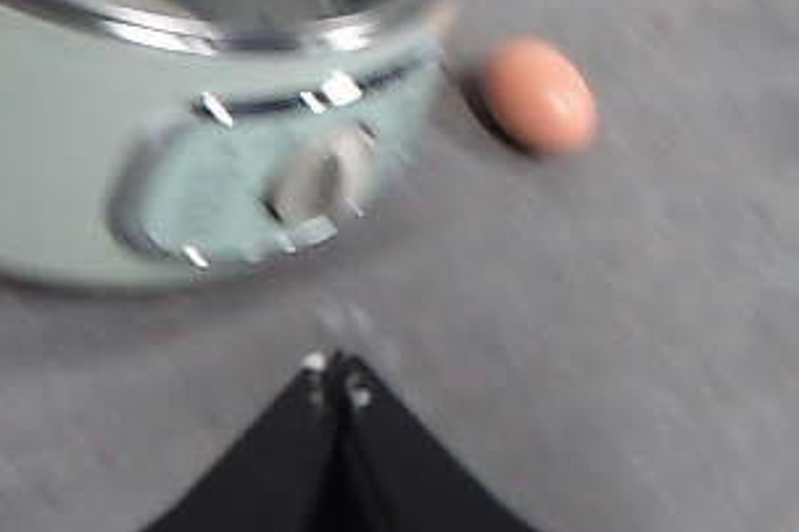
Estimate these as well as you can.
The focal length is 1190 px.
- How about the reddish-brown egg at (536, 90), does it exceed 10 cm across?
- No.
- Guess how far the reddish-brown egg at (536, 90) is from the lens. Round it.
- 54 cm.
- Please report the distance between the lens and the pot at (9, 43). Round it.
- 32 cm.
